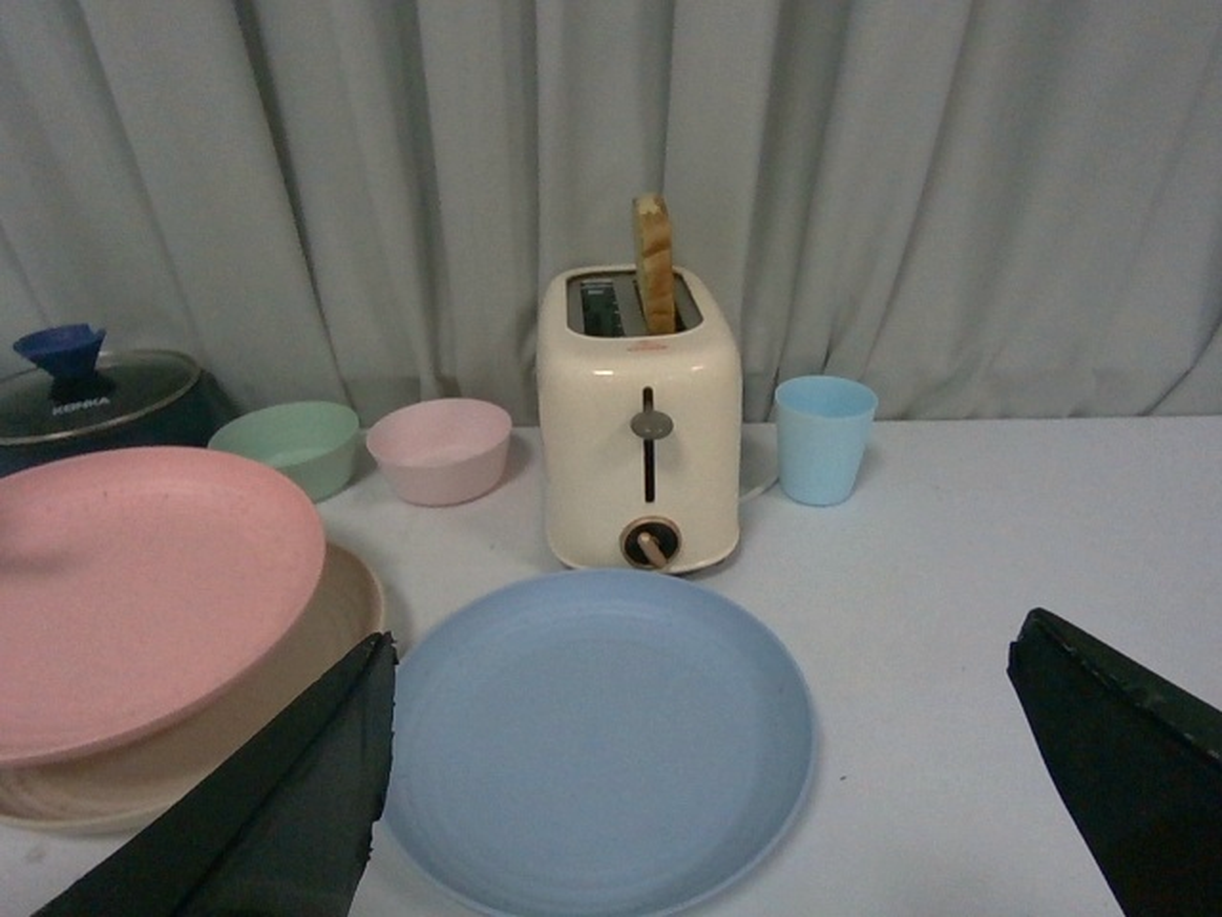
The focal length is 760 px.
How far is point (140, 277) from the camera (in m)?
0.636
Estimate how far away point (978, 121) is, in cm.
56.2
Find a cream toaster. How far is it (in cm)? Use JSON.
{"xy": [638, 405], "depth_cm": 44.9}
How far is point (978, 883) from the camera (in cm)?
33.5
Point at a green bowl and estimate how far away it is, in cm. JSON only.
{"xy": [319, 463], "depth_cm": 60.9}
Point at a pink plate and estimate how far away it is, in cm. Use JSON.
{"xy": [159, 564], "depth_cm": 46.4}
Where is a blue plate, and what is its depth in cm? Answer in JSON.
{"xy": [604, 726], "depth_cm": 41.3}
